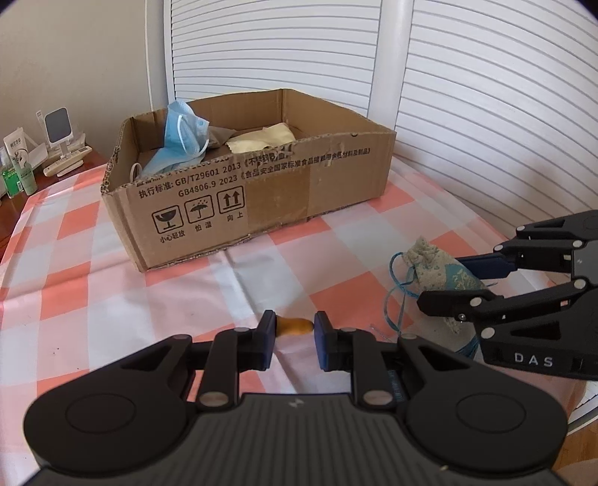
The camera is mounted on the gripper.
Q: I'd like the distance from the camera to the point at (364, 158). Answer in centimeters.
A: 23.6 cm
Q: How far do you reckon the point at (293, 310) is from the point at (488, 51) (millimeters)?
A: 414 mm
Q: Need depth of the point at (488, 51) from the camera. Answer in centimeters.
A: 23.6 cm
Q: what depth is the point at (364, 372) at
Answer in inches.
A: 2.9 in
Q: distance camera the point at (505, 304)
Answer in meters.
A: 0.108 m
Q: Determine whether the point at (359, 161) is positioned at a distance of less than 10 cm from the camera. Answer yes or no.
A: no
